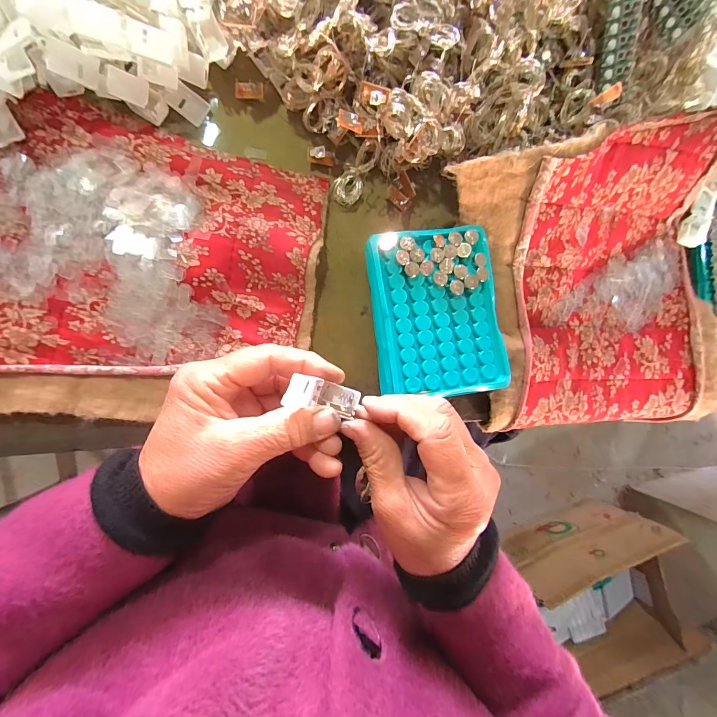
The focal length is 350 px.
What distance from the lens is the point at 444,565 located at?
0.209 meters

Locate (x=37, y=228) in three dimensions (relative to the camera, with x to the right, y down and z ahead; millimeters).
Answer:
(-224, -91, 247)

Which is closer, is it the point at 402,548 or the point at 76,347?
the point at 402,548

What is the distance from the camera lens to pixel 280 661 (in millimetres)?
182

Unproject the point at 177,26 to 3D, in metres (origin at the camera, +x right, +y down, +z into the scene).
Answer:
(-0.124, -0.228, 0.243)

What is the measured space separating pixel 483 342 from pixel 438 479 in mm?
132

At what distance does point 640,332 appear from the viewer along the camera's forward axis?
328 millimetres

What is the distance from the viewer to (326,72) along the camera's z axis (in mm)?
259

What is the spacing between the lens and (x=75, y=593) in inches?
7.02

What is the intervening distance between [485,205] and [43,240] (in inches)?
12.83

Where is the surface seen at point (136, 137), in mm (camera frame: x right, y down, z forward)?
(-162, -161, 258)

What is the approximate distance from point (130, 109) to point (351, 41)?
0.560 feet

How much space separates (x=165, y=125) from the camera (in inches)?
10.54

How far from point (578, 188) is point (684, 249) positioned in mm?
145

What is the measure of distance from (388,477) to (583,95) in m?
0.337

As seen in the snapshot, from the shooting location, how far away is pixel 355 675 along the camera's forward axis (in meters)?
0.190

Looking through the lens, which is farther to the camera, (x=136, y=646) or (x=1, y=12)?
(x=1, y=12)

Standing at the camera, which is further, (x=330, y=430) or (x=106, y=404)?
(x=106, y=404)

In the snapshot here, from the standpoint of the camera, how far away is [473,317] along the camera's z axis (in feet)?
0.927

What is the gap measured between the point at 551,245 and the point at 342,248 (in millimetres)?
176

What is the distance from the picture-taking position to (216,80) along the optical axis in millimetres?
278
